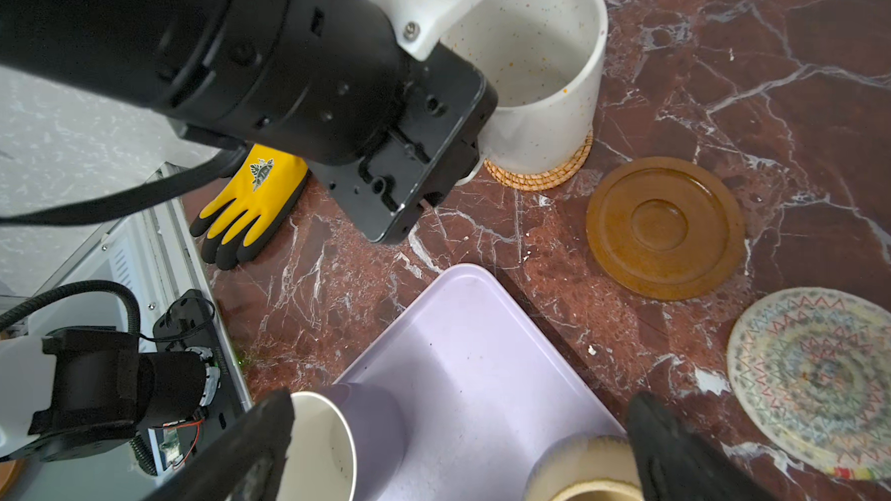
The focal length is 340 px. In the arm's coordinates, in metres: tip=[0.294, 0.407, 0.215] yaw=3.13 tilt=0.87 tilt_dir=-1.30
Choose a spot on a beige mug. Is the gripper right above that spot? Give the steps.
Beige mug: at (585, 474)
Going straight down, the gripper lands at: (535, 371)
Gap right in the image ≈ 0.031 m
Gap up in the image ≈ -0.042 m
Image right, in the arm's axes = (cos(yaw), sin(yaw)) = (cos(3.13), sin(3.13)) = (-1.000, 0.012)
Image up, in the arm's axes = (-sin(yaw), cos(yaw)) = (-0.012, -1.000)
Move = gap right · image right + gap up · image up = 0.031 · (-1.000, 0.012) + (-0.042) · (-0.012, -1.000) = (-0.030, 0.042) m
New position = tip + move = (0.294, 0.407) + (-0.030, 0.042) = (0.264, 0.449) m
Length of the move = √((-0.030)² + 0.042²) = 0.052 m
Lined up (within 0.02 m)? 0.052 ≥ 0.02, so no
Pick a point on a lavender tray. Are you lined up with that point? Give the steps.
Lavender tray: at (488, 392)
Going straight down, the gripper lands at: (535, 371)
Gap right in the image ≈ -0.038 m
Gap up in the image ≈ -0.015 m
Image right, in the arm's axes = (cos(yaw), sin(yaw)) = (cos(3.13), sin(3.13)) = (-1.000, 0.012)
Image up, in the arm's axes = (-sin(yaw), cos(yaw)) = (-0.012, -1.000)
Move = gap right · image right + gap up · image up = -0.038 · (-1.000, 0.012) + (-0.015) · (-0.012, -1.000) = (0.038, 0.015) m
New position = tip + move = (0.294, 0.407) + (0.038, 0.015) = (0.332, 0.422) m
Length of the move = √(0.038² + 0.015²) = 0.041 m
Lined up (within 0.02 m)? 0.041 ≥ 0.02, so no
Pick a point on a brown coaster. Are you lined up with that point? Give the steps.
Brown coaster: at (665, 223)
Going straight down, the gripper lands at: (535, 371)
Gap right in the image ≈ 0.111 m
Gap up in the image ≈ 0.104 m
Image right, in the arm's axes = (cos(yaw), sin(yaw)) = (cos(3.13), sin(3.13)) = (-1.000, 0.012)
Image up, in the arm's axes = (-sin(yaw), cos(yaw)) = (-0.012, -1.000)
Move = gap right · image right + gap up · image up = 0.111 · (-1.000, 0.012) + 0.104 · (-0.012, -1.000) = (-0.112, -0.103) m
New position = tip + move = (0.294, 0.407) + (-0.112, -0.103) = (0.182, 0.304) m
Length of the move = √((-0.112)² + (-0.103)²) = 0.152 m
Lined up (within 0.02 m)? 0.152 ≥ 0.02, so no
